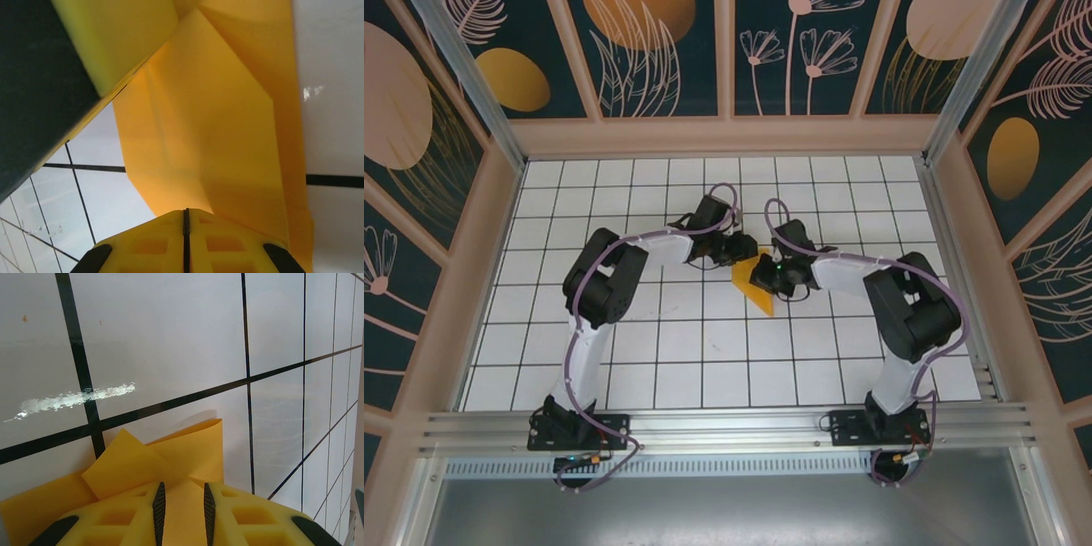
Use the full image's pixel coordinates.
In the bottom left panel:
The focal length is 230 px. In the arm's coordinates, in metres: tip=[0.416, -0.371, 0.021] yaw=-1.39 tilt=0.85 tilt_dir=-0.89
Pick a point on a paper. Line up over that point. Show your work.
Paper: at (165, 455)
Where the gripper would land: (169, 486)
Gap right in the image ≈ -0.003 m
Gap up in the image ≈ 0.014 m
Image right, in the arm's axes = (cos(yaw), sin(yaw)) = (cos(-1.39), sin(-1.39)) = (0.180, -0.984)
Image up, in the arm's axes = (-sin(yaw), cos(yaw)) = (0.984, 0.180)
Move = gap right × image right + gap up × image up = -0.003 × (0.180, -0.984) + 0.014 × (0.984, 0.180) = (0.013, 0.005) m
Target = tip + move = (0.416, -0.371) + (0.013, 0.005) = (0.429, -0.366) m
Length of the move = √(0.013² + 0.005²) = 0.014 m
Lined up before the move (within 0.02 m)? 0.014 < 0.02, so yes
